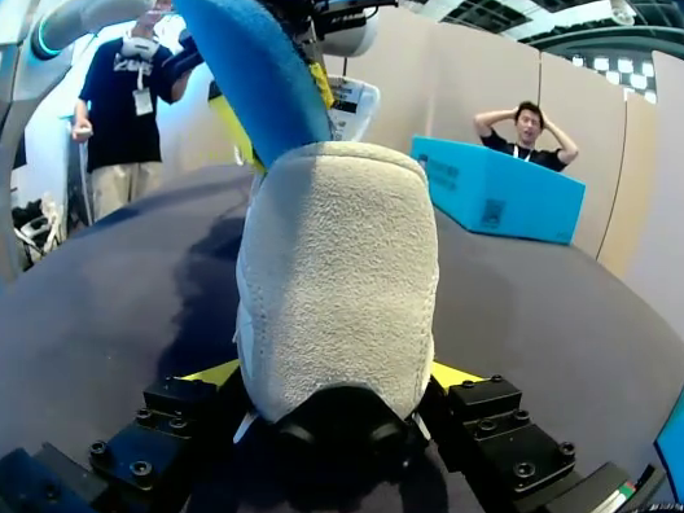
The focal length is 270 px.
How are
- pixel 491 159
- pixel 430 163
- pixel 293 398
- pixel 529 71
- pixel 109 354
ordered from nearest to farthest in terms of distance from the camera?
1. pixel 293 398
2. pixel 109 354
3. pixel 491 159
4. pixel 430 163
5. pixel 529 71

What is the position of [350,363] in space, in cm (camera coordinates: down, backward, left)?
(3.2, -7.7, -0.3)

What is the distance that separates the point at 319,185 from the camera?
8.0 cm

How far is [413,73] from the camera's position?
4.777 ft

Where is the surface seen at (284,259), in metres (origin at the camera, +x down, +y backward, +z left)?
(0.001, -0.080, 0.017)

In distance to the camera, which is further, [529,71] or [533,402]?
[529,71]

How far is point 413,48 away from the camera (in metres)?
1.373

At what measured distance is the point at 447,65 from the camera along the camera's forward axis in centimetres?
143.2

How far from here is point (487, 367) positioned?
158 millimetres

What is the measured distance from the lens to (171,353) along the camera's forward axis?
0.141 metres

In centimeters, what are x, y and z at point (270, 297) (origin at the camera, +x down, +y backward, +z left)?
(1.2, -7.9, 2.2)

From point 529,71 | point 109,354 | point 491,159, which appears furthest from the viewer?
point 529,71

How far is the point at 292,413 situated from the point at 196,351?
110 millimetres

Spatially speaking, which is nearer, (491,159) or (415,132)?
(491,159)

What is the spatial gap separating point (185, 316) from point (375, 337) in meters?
0.160

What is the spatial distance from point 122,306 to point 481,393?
24.8cm

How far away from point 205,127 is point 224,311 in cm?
198.2

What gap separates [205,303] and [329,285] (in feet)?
0.511

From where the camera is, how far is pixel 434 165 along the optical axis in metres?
0.548

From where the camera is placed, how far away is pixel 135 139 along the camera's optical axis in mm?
766

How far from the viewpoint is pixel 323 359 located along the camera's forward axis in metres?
0.076

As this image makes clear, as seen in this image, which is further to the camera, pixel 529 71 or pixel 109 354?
pixel 529 71
